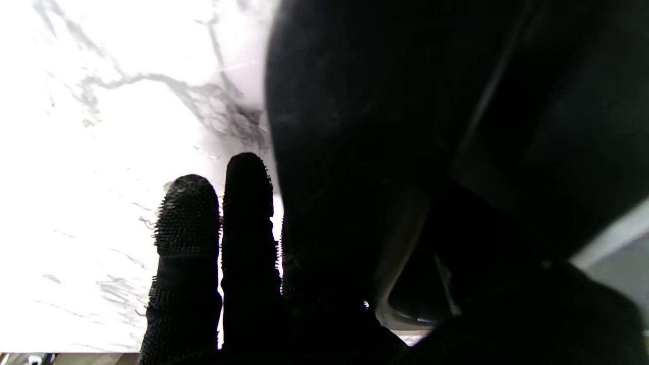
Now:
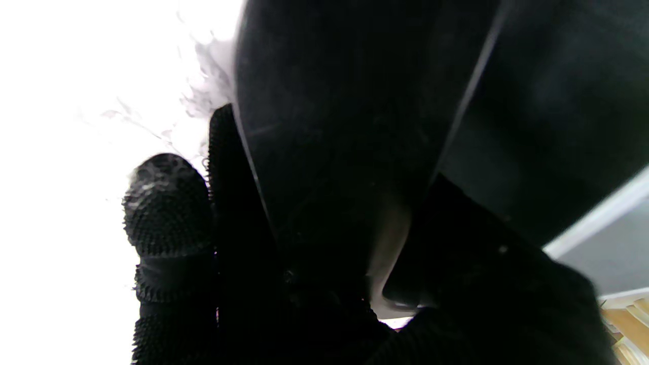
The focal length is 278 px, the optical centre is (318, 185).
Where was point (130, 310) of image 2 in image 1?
hidden
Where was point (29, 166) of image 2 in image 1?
[119, 131]
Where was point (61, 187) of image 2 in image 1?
[141, 155]
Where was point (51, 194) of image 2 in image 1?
[129, 161]
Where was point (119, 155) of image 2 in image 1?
[206, 131]
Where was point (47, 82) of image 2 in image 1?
[166, 51]
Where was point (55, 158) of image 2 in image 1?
[146, 126]
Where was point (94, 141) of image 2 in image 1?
[188, 113]
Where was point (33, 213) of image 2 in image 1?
[107, 177]
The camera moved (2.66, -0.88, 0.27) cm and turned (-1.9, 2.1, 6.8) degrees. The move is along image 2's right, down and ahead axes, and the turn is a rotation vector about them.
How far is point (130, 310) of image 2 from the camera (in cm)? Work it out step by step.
In image 1: hidden, so can't triangulate
Depth ≈ 24.4 cm
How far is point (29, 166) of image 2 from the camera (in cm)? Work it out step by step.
In image 1: (119, 131)
Lens distortion: small
With the camera's turn undone = (119, 131) rotated by (1.9, -2.1, -6.8) degrees = (96, 145)
Disparity in x = 96 - 29 = 67 px
Pixels from centre = 96 - 318 = -222 px
Depth = (focal length · move right - pixels from centre · move ahead) / disparity = (278 · 2.66 - (-222) · 0.27) / 67 = (739.48 - (-59.94)) / 67 = 799.42 / 67 = 11.9 cm
